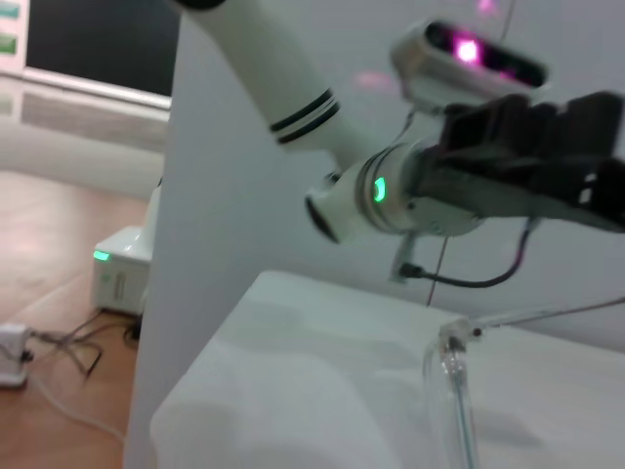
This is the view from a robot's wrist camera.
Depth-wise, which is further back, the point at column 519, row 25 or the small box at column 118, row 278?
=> the small box at column 118, row 278
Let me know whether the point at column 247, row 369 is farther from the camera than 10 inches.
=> yes
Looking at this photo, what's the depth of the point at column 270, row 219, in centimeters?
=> 76.6 centimeters
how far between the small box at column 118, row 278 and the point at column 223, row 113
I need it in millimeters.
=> 1531 millimeters
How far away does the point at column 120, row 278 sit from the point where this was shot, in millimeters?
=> 2116 millimeters
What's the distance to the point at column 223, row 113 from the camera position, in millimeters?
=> 738 millimeters
